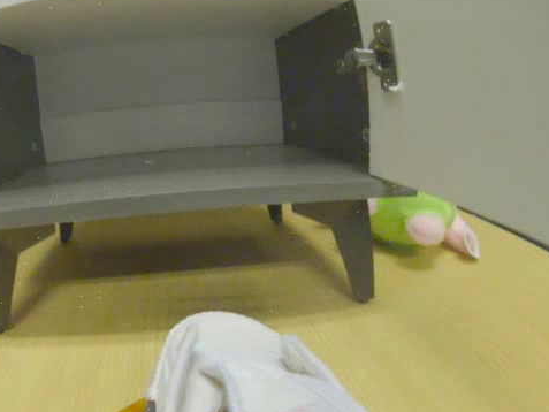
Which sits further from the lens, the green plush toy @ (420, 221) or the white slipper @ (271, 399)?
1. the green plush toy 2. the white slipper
1
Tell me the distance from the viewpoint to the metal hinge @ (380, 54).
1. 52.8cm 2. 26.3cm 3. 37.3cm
2
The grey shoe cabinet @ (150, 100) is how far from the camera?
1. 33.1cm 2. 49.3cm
2
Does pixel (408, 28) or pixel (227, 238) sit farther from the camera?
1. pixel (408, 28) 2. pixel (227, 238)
2
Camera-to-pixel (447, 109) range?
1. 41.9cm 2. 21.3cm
2
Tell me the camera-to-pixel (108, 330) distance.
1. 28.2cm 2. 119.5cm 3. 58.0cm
1
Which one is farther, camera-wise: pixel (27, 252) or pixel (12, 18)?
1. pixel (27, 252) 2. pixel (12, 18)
1
